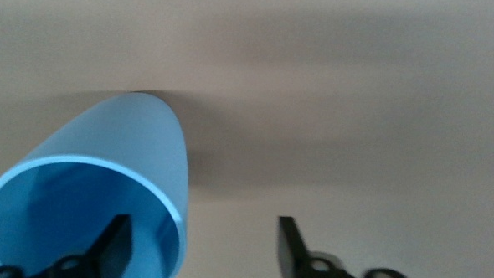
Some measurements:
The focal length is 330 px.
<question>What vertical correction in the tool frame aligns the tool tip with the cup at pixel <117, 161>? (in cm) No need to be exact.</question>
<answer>5 centimeters up.</answer>
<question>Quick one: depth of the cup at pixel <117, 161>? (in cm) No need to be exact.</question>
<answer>12 centimeters.</answer>
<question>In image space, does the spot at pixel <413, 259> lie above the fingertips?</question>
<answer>No.</answer>
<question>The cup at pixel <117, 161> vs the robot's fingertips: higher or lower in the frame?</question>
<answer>Higher.</answer>
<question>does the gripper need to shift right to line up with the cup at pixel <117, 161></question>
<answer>No.</answer>
